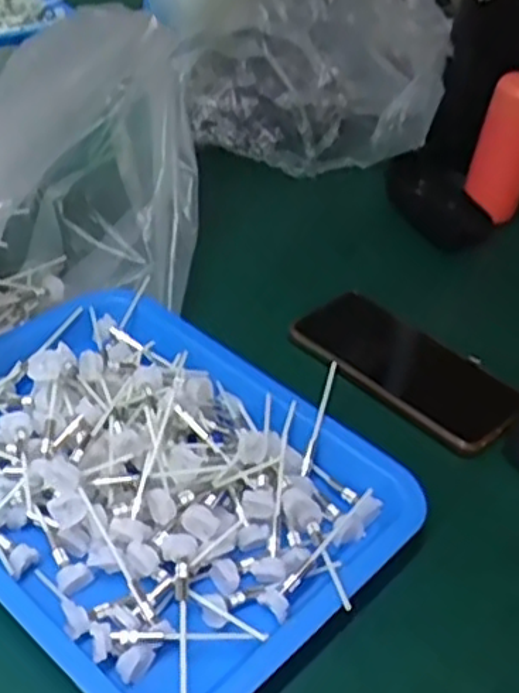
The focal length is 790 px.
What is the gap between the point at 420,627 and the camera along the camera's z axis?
1.399 feet

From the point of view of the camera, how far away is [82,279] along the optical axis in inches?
24.11

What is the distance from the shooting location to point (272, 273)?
815 mm

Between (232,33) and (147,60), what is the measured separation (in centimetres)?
21.6

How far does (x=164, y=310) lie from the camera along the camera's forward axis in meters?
0.564

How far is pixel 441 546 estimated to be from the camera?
46.9 cm

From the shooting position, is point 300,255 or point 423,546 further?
point 300,255

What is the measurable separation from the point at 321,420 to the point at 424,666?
0.154m

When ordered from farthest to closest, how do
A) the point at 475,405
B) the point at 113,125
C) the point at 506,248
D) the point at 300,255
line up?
the point at 300,255
the point at 506,248
the point at 113,125
the point at 475,405

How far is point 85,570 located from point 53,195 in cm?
31.1

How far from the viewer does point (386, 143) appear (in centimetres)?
79.1

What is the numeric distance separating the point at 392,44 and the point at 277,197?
7.70 inches

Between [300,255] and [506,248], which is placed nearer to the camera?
[506,248]

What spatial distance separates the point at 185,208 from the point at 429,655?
14.65 inches

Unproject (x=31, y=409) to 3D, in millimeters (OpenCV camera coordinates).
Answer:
(-134, 37, 455)

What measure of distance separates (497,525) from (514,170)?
349 mm

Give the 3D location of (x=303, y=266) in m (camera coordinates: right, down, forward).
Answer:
(0.042, -0.077, 0.801)

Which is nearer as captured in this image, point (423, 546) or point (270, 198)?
point (423, 546)

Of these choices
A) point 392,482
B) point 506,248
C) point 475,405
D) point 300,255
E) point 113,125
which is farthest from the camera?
point 300,255

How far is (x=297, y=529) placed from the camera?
444 mm

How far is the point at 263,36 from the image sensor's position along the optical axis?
0.759 m

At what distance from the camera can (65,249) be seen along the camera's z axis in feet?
2.014

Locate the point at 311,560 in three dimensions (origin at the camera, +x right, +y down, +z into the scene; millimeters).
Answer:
(28, 116, 424)
